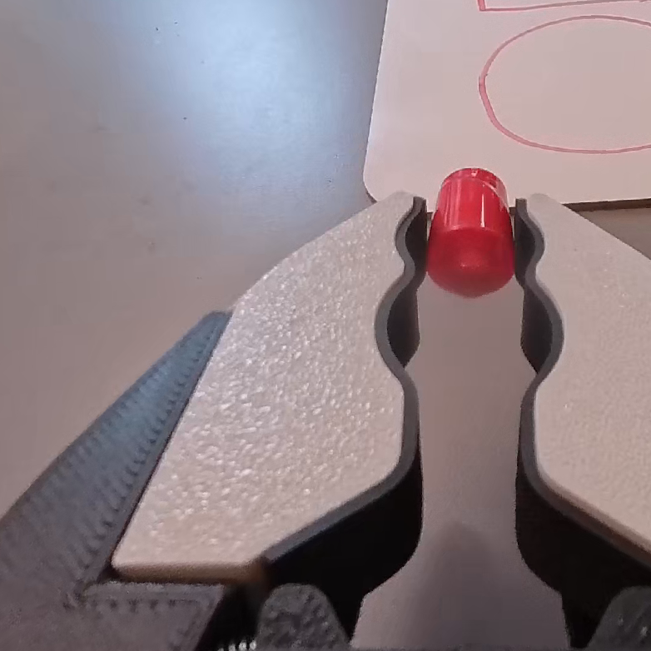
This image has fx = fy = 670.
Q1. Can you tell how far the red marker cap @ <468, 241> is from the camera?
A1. 4.9 inches

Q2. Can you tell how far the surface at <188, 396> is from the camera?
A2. 3.5 inches

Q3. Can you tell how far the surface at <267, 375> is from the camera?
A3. 3.5 inches

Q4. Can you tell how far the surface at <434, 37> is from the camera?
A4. 10.8 inches

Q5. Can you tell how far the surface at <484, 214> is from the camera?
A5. 5.0 inches

